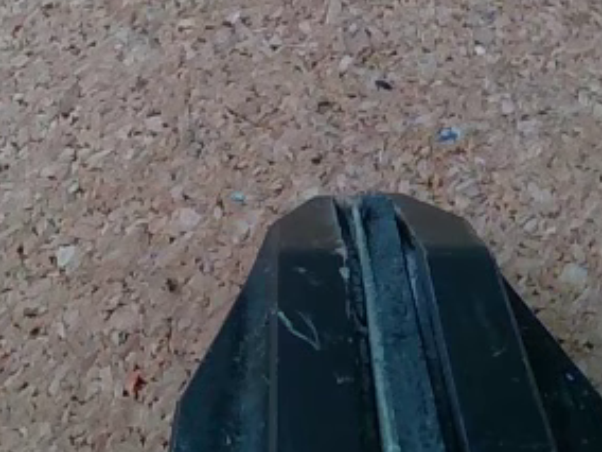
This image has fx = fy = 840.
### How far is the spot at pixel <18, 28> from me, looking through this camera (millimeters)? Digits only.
118

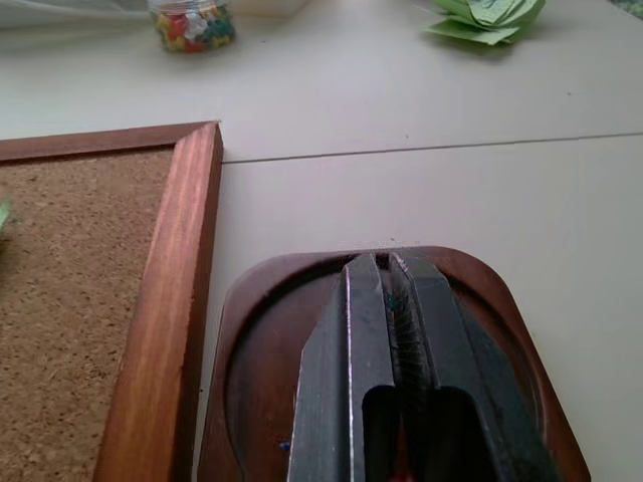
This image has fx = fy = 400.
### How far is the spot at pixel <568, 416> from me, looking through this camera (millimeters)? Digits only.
109

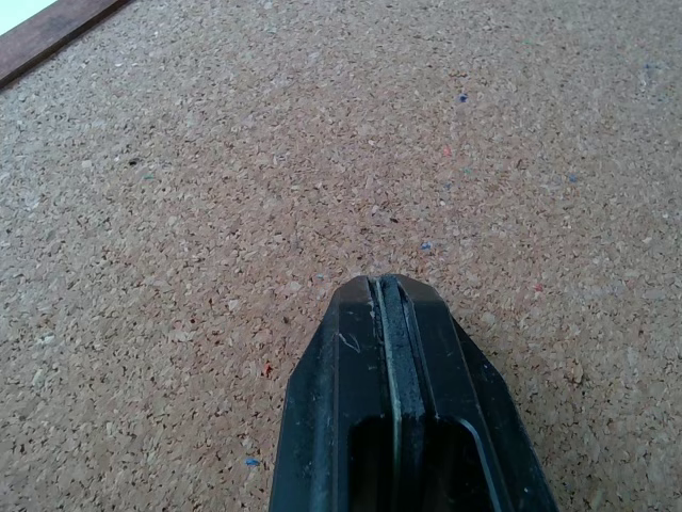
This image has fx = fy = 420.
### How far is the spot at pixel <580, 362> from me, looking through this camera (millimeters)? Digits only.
103

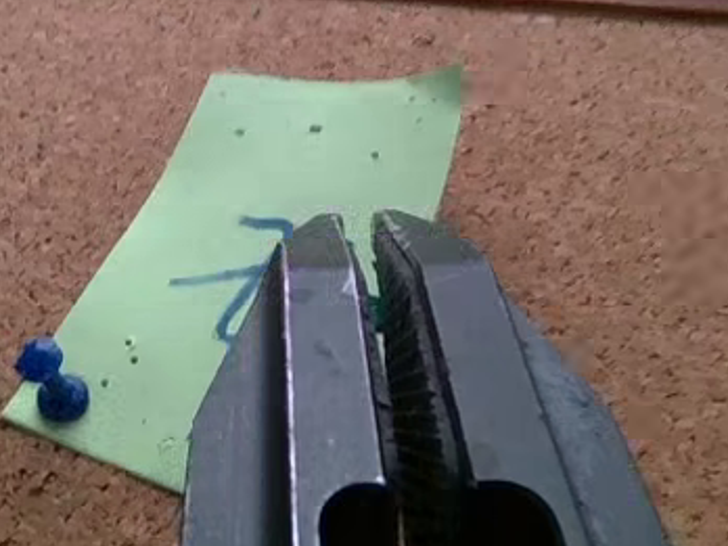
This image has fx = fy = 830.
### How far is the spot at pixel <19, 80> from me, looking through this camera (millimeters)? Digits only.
157

